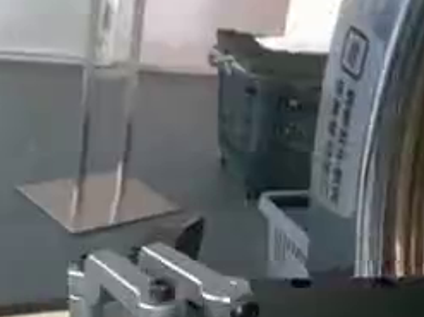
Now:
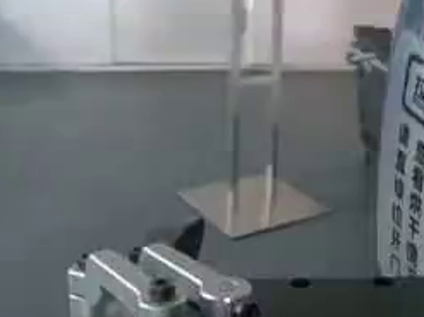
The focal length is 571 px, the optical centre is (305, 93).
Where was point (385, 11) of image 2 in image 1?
[247, 15]
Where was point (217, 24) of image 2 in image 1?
[74, 16]
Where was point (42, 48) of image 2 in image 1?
out of view
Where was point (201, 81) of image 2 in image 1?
[52, 74]
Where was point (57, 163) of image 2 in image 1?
out of view
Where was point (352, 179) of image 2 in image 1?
[204, 179]
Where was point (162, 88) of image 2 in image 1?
[6, 77]
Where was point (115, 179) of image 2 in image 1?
out of view
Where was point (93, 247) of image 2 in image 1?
out of view
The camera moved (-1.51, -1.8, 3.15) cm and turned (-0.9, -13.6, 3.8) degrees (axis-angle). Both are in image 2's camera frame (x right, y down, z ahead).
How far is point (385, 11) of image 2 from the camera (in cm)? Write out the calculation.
Match in image 1: (247, 15)
Lens distortion: small
Without the rotation = (247, 15) rotated by (0.9, 13.6, -3.8) degrees = (378, 5)
Parallax in x = 378 - 385 = -7 px, too small to triangulate
Depth by eye: about 334.0 cm
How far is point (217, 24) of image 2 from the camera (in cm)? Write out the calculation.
Match in image 1: (74, 16)
Lens distortion: small
Without the rotation = (74, 16) rotated by (0.9, 13.6, -3.8) degrees = (216, 22)
Parallax in y = 22 - 24 = -2 px, too small to triangulate
Depth by eye: about 321.5 cm
